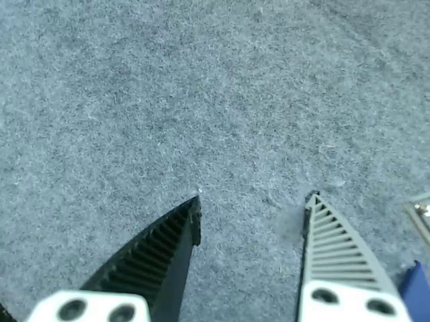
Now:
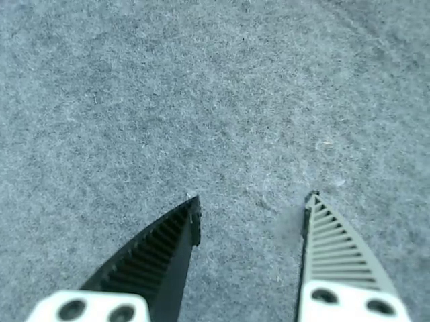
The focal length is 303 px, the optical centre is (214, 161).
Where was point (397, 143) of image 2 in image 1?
[394, 148]
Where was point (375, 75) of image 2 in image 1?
[376, 84]
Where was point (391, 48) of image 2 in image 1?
[392, 60]
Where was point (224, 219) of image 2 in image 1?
[232, 213]
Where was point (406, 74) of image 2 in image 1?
[405, 85]
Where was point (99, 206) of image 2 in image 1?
[116, 198]
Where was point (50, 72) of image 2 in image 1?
[73, 72]
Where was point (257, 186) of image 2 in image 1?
[263, 184]
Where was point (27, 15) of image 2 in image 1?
[53, 19]
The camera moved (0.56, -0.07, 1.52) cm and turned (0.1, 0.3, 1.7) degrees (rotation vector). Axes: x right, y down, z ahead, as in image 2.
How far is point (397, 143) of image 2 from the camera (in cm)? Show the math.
In image 1: (394, 148)
Lens distortion: small
Corrected for the turn = (394, 148) rotated by (-0.1, -0.3, -1.7) degrees = (391, 143)
Disparity in x = 391 - 397 = -6 px, too small to triangulate
Estimated depth ~ 18.3 cm
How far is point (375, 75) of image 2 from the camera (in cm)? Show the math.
In image 1: (376, 84)
Lens distortion: small
Corrected for the turn = (376, 84) rotated by (-0.1, -0.3, -1.7) degrees = (372, 80)
Disparity in y = 80 - 75 = 5 px, too small to triangulate
Estimated depth ~ 18.9 cm
